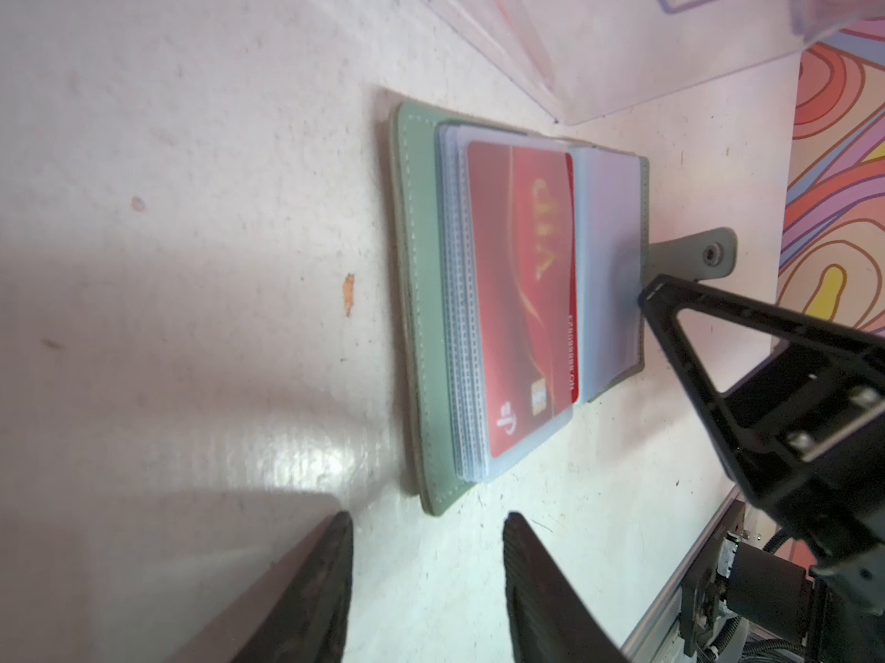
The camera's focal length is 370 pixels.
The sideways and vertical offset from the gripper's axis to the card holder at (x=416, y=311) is 0.1 inches to the left and 1.8 inches up.
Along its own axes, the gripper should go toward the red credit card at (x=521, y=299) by 1.3 inches to the right and 1.6 inches up.
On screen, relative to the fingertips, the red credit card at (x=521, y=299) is higher.
